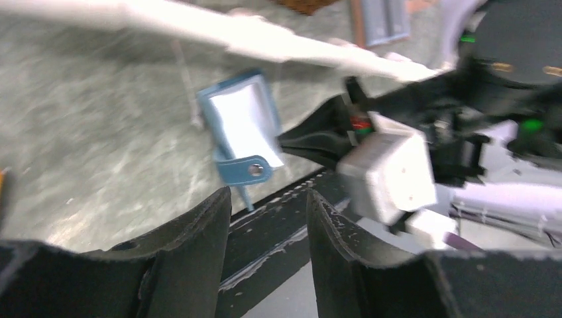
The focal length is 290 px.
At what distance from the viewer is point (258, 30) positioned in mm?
247

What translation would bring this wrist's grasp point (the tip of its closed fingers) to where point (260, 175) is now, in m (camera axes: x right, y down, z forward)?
(-0.014, -0.003, 0.133)

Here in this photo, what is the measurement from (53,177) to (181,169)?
0.329 ft

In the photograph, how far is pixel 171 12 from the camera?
0.673 feet

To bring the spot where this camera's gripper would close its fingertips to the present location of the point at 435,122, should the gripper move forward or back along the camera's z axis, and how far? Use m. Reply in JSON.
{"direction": "forward", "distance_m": 0.068}

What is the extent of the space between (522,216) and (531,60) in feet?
2.281

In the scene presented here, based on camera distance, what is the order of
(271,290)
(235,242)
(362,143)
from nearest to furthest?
(362,143), (235,242), (271,290)

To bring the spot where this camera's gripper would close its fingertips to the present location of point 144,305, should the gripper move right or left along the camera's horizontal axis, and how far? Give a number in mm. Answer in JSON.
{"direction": "left", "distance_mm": 22}

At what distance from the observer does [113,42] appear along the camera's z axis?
23.2 cm

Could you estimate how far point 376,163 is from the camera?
154 millimetres

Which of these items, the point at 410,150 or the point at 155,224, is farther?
the point at 155,224

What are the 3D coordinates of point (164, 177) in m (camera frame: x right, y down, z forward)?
(-0.110, 0.016, 0.273)

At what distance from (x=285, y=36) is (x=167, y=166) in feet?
0.544

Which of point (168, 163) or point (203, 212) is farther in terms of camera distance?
point (168, 163)

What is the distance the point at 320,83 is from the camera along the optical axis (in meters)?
0.393

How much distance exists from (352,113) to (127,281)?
0.667 ft

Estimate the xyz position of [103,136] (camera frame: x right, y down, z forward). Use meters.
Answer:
(-0.147, -0.021, 0.236)

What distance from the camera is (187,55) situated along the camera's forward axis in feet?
0.893

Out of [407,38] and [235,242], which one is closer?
[235,242]

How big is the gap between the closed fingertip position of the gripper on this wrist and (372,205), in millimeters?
60

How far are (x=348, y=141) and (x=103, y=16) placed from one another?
183 millimetres

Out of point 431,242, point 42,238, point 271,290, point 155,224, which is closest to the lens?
point 431,242

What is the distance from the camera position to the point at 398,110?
223mm

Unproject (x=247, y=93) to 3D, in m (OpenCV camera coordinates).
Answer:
(-0.036, -0.074, 0.315)

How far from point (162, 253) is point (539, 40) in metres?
0.204

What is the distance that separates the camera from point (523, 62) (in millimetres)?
156

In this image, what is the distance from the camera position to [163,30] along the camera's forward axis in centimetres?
21.0
